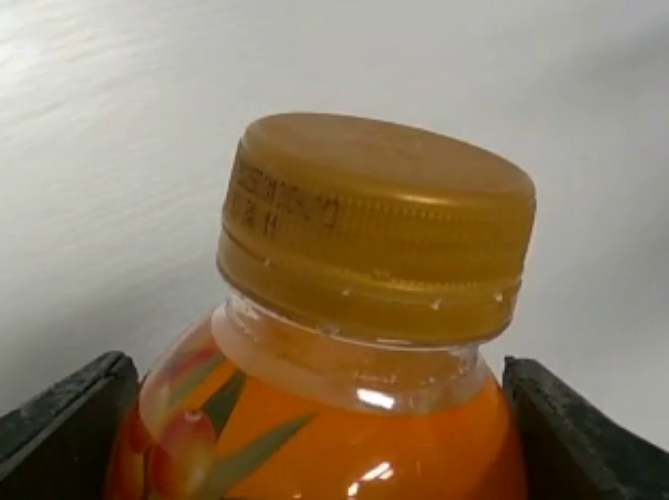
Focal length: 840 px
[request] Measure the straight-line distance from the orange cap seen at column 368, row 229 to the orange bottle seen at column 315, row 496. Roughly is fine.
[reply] 0.03 meters
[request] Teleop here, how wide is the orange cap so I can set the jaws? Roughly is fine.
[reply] 0.04 meters
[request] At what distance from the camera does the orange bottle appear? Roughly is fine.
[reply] 0.10 meters
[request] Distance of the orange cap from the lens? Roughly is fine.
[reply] 0.09 meters
